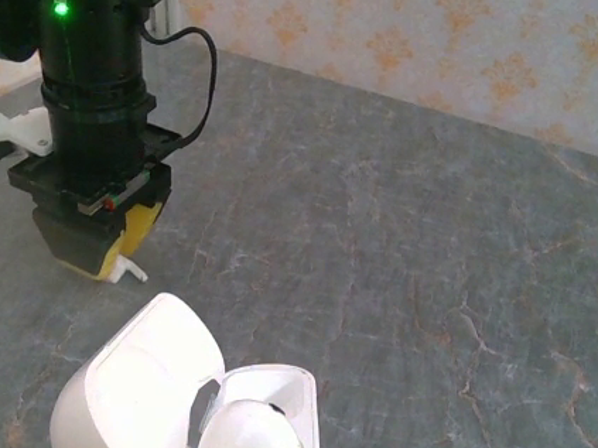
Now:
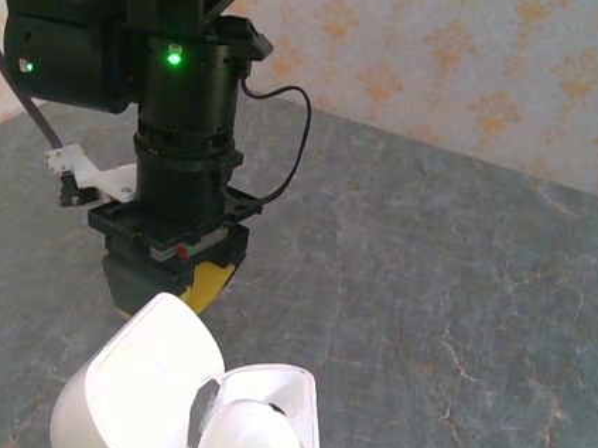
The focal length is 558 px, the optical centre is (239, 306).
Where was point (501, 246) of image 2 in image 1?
[518, 215]
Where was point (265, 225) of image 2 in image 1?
[272, 197]
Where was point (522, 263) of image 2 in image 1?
[540, 232]
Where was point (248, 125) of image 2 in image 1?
[252, 95]
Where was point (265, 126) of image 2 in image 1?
[271, 96]
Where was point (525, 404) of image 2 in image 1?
[547, 377]
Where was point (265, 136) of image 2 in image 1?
[270, 106]
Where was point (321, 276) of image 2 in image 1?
[332, 248]
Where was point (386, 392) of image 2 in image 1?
[403, 366]
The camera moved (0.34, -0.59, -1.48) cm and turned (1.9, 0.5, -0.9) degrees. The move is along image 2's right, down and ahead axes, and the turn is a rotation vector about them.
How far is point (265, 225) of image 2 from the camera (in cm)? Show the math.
Same point in image 1: (272, 197)
Lens distortion: small
Corrected for the turn = (272, 197) rotated by (-1.9, -0.5, 0.9) degrees = (268, 217)
Parallax in y = 217 - 225 = -8 px, too small to triangulate
Depth by eye ≈ 51.7 cm
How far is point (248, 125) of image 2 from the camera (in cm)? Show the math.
Same point in image 1: (252, 95)
Lens distortion: small
Corrected for the turn = (252, 95) rotated by (-1.9, -0.5, 0.9) degrees = (250, 116)
Parallax in y = 116 - 125 = -9 px, too small to triangulate
Depth by eye ≈ 66.5 cm
